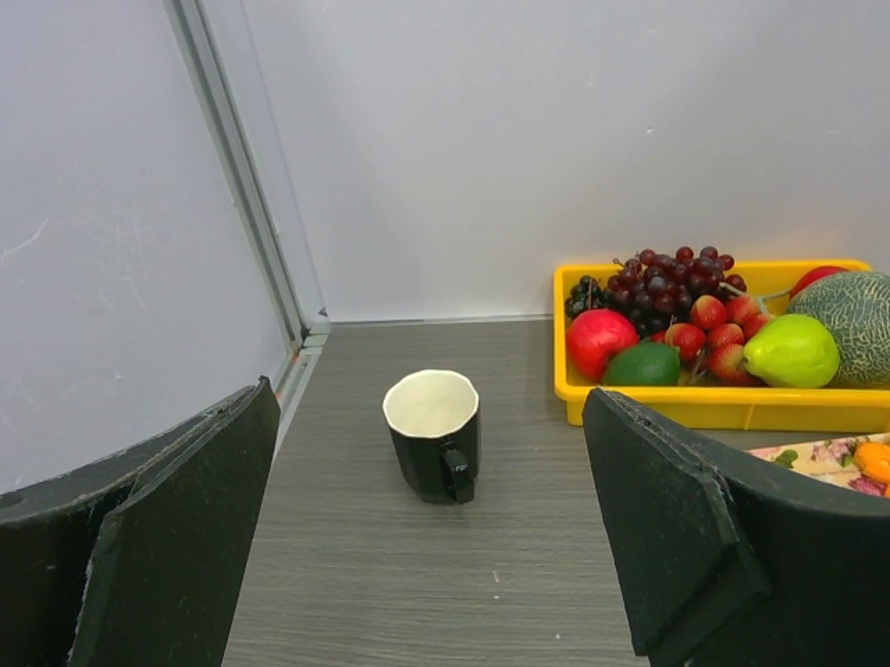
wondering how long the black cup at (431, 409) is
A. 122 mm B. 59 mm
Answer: A
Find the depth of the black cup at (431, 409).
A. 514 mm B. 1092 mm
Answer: A
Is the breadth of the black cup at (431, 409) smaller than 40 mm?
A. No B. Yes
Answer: A
